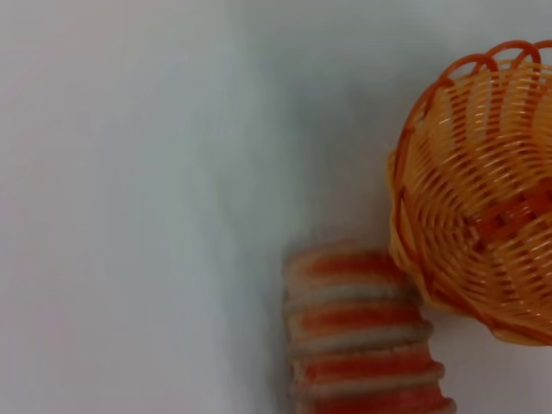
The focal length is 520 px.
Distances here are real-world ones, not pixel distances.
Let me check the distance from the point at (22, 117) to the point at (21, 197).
About 0.034 m.

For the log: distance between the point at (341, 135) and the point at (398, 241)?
Straight line: 0.077 m.

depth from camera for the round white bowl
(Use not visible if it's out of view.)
not visible

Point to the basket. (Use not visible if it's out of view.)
(483, 198)

